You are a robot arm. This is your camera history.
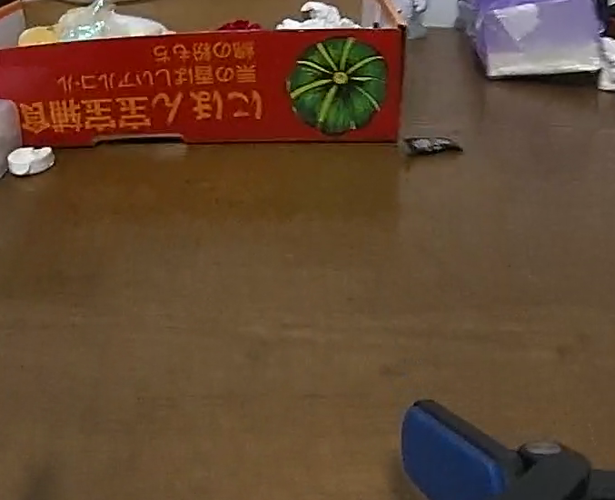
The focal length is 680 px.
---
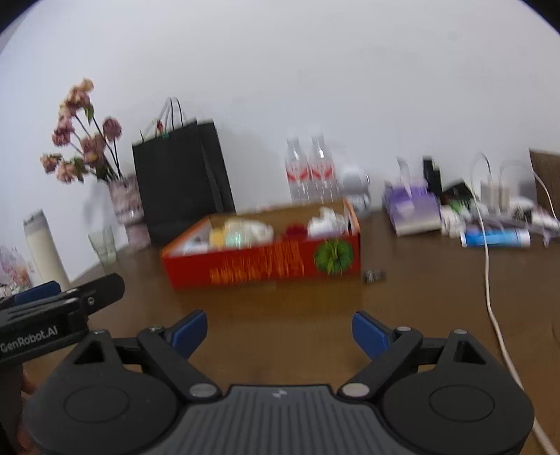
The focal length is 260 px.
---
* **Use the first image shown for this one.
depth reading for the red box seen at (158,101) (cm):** 39.7
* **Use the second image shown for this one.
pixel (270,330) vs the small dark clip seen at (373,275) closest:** pixel (270,330)
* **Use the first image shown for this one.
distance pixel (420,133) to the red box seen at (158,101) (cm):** 16.8
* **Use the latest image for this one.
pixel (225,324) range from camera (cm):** 33.2
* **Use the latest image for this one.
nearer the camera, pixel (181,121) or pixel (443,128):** pixel (443,128)
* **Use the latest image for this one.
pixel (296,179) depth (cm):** 66.4
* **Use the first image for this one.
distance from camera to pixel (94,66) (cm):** 38.4
